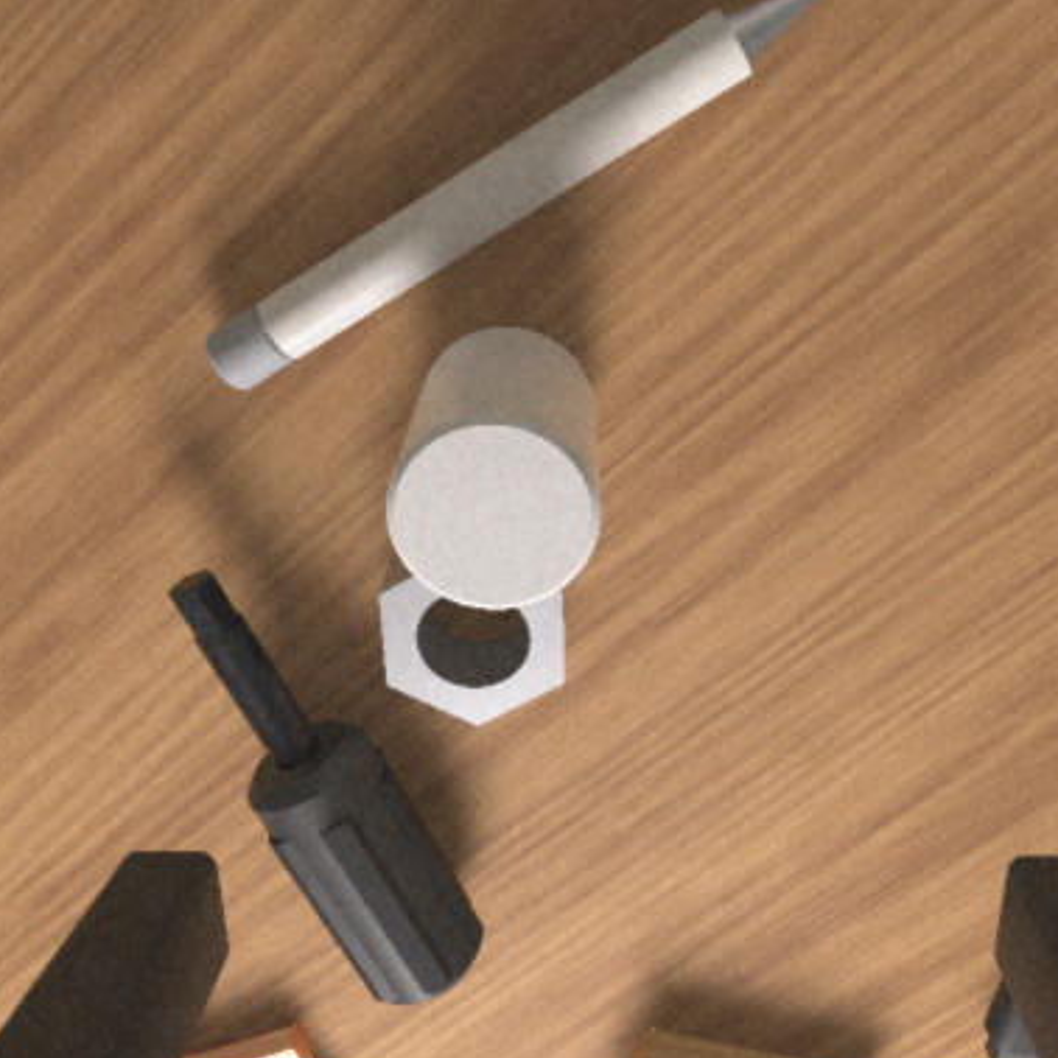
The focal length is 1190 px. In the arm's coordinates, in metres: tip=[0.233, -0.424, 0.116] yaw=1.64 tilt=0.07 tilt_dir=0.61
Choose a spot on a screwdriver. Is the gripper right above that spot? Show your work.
Screwdriver: pixel (340, 821)
Spot straight below the gripper: (595, 544)
Error right in the picture ≈ -0.047 m
Error up in the picture ≈ -0.066 m
Picture right, in the arm's axes = (cos(yaw), sin(yaw)) = (cos(1.64), sin(1.64)) = (-0.069, 0.998)
Picture up, in the arm's axes = (-sin(yaw), cos(yaw)) = (-0.998, -0.069)
Move = error right * picture right + error up * picture up = -0.047 * (-0.069, 0.998) + (-0.066) * (-0.998, -0.069) = (0.069, -0.042) m
New position = tip + move = (0.233, -0.424) + (0.069, -0.042) = (0.302, -0.466) m
Length of the move = sqrt(0.069^2 + (-0.042)^2) = 0.081 m
Lined up (within 0.02 m)? 0.081 >= 0.02, so no
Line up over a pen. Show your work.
Pen: pixel (508, 183)
Spot straight below the gripper: (595, 544)
Error right in the picture ≈ -0.013 m
Error up in the picture ≈ 0.046 m
Picture right, in the arm's axes = (cos(yaw), sin(yaw)) = (cos(1.64), sin(1.64)) = (-0.069, 0.998)
Picture up, in the arm's axes = (-sin(yaw), cos(yaw)) = (-0.998, -0.069)
Move = error right * picture right + error up * picture up = -0.013 * (-0.069, 0.998) + 0.046 * (-0.998, -0.069) = (-0.045, -0.016) m
New position = tip + move = (0.233, -0.424) + (-0.045, -0.016) = (0.188, -0.440) m
Length of the move = sqrt((-0.045)^2 + (-0.016)^2) = 0.048 m
Already lined up (within 0.02 m)? 0.048 >= 0.02, so no
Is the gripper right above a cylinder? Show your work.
Cylinder: pixel (499, 471)
Spot straight below the gripper: (595, 544)
Error right in the picture ≈ -0.013 m
Error up in the picture ≈ 0.012 m
Picture right, in the arm's axes = (cos(yaw), sin(yaw)) = (cos(1.64), sin(1.64)) = (-0.069, 0.998)
Picture up, in the arm's axes = (-sin(yaw), cos(yaw)) = (-0.998, -0.069)
Move = error right * picture right + error up * picture up = -0.013 * (-0.069, 0.998) + 0.012 * (-0.998, -0.069) = (-0.011, -0.014) m
New position = tip + move = (0.233, -0.424) + (-0.011, -0.014) = (0.222, -0.438) m
Length of the move = sqrt((-0.011)^2 + (-0.014)^2) = 0.018 m
Lined up (within 0.02 m)? 0.018 < 0.02, so yes
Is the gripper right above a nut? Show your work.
Nut: pixel (466, 661)
Spot straight below the gripper: (595, 544)
Error right in the picture ≈ -0.024 m
Error up in the picture ≈ -0.042 m
Picture right, in the arm's axes = (cos(yaw), sin(yaw)) = (cos(1.64), sin(1.64)) = (-0.069, 0.998)
Picture up, in the arm's axes = (-sin(yaw), cos(yaw)) = (-0.998, -0.069)
Move = error right * picture right + error up * picture up = -0.024 * (-0.069, 0.998) + (-0.042) * (-0.998, -0.069) = (0.044, -0.021) m
New position = tip + move = (0.233, -0.424) + (0.044, -0.021) = (0.277, -0.445) m
Length of the move = sqrt(0.044^2 + (-0.021)^2) = 0.049 m
Lined up (within 0.02 m)? 0.049 >= 0.02, so no
